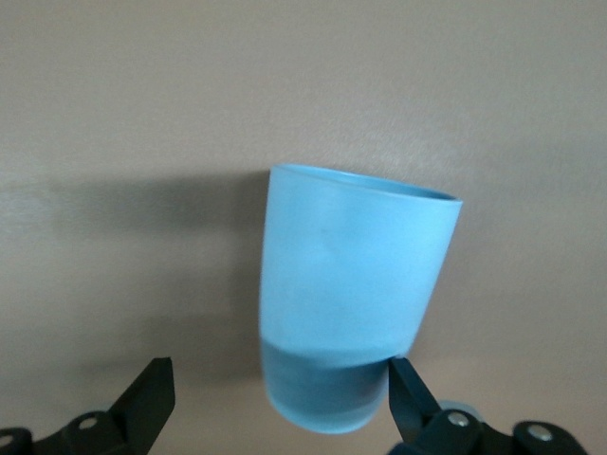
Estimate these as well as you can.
As for the point at (x=549, y=29) and the point at (x=296, y=340), the farther away is the point at (x=549, y=29).
Seen from the camera, the point at (x=206, y=279) lies at a depth of 19.7 centimetres.
The actual distance between the point at (x=473, y=296) and the point at (x=296, y=340) is close to 10.9 centimetres.
Straight-line distance, the point at (x=580, y=235) to the point at (x=206, y=279): 20.4 centimetres.
The distance separating the point at (x=72, y=53) and the point at (x=549, y=29) is roughly 24.3 centimetres.
The point at (x=15, y=88) has a depth from the camera of 18.6 centimetres.
The estimated depth of the point at (x=580, y=235) from the camera is 19.7 centimetres.
